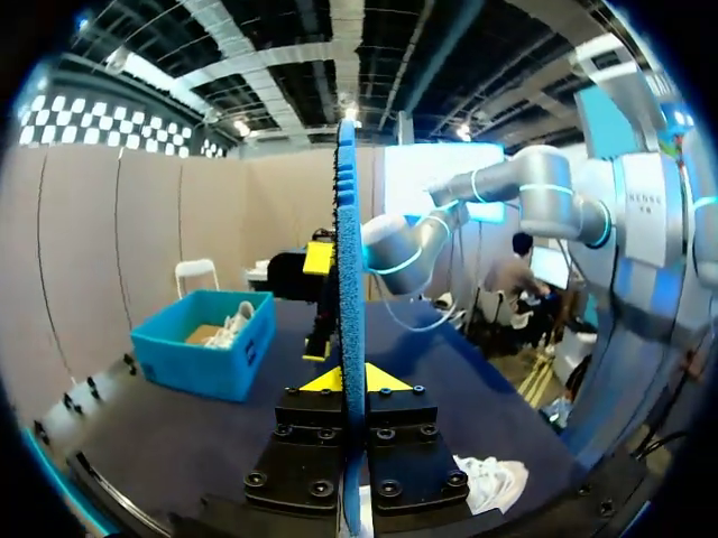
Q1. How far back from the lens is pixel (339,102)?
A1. 4.59 m

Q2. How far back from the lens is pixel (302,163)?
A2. 2.28 m

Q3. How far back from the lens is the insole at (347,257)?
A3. 0.08 m

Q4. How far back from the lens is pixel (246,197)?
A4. 2.46 m

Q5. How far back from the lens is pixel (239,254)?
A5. 2.58 m

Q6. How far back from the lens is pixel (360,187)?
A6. 2.30 m

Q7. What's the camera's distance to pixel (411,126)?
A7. 4.87 m

